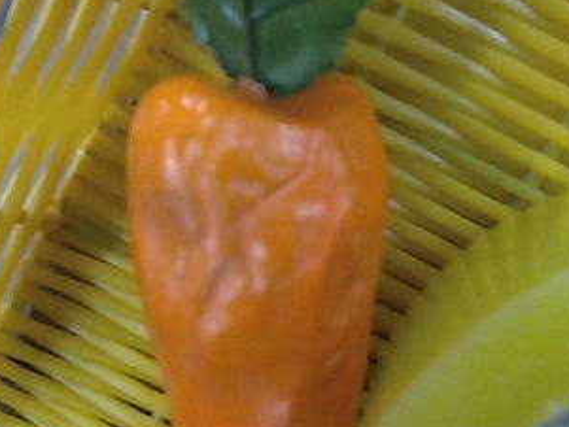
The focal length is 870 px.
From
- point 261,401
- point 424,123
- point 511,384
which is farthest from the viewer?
point 424,123

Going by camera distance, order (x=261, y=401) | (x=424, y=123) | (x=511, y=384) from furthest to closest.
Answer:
(x=424, y=123) > (x=261, y=401) > (x=511, y=384)

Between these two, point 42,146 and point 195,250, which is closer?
point 195,250

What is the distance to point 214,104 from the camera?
0.115 m

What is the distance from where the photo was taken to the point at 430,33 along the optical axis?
145 mm

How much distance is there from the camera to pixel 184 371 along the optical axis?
12.6cm

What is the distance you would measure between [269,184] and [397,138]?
42 mm

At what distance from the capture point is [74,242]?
162 millimetres

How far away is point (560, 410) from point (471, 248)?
0.046m

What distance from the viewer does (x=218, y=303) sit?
11.9 cm

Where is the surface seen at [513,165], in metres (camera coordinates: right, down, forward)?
(0.038, -0.008, 0.146)

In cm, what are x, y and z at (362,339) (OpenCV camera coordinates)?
(1.1, 1.9, 12.7)

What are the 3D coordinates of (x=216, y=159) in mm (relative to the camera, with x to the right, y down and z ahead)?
(-9, -7, 113)

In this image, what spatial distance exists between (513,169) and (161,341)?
65 millimetres

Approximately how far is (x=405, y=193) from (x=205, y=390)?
0.050 metres

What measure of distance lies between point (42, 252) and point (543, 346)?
9.8 centimetres

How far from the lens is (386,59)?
147 mm

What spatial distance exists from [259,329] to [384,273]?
0.132 feet

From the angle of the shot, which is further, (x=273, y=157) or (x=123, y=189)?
(x=123, y=189)

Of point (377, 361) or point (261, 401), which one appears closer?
point (261, 401)

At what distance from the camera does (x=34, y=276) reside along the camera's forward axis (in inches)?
6.47

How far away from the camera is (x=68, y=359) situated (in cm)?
16.5

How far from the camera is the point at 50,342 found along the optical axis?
0.165 meters
